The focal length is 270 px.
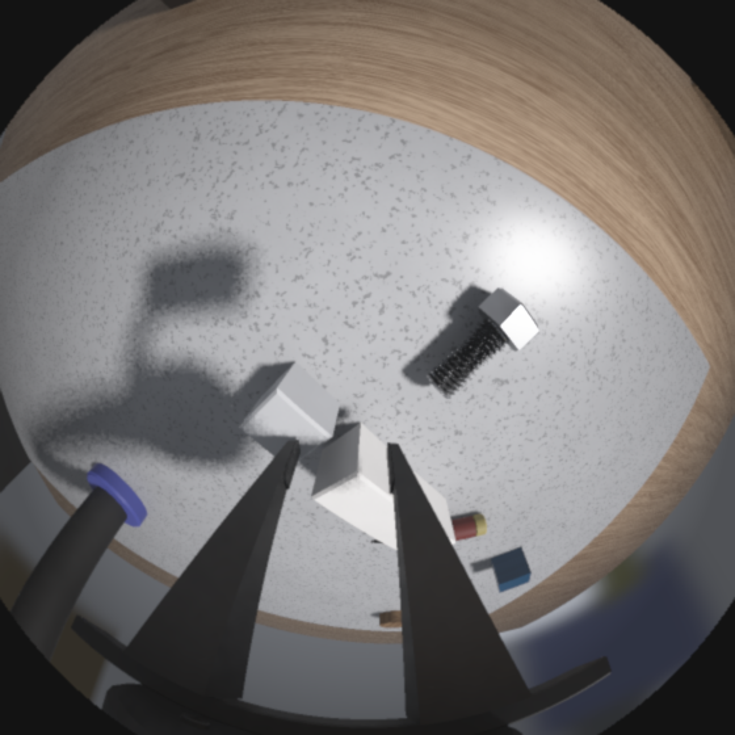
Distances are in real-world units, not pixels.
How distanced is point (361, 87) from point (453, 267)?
2.757ft

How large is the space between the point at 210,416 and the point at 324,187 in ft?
0.47

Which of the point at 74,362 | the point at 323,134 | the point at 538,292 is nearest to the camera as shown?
the point at 323,134

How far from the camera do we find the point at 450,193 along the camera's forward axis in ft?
0.32

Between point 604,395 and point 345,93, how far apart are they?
899 mm

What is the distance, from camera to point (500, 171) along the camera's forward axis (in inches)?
3.57

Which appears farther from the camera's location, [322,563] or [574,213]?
[322,563]

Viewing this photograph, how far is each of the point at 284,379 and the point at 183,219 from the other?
3.98 inches

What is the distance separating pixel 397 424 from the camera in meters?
0.14

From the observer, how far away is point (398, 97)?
1.592 feet

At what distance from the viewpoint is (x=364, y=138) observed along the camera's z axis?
8.8 centimetres

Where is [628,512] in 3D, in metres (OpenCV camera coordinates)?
(2.175, 1.211, 1.250)

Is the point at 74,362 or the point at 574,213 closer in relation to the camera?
the point at 574,213

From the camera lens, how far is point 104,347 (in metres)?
0.13

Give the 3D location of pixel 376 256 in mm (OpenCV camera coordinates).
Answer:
(4, -48, 110)

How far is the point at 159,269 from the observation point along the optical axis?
11.1cm

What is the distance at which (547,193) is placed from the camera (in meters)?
0.09
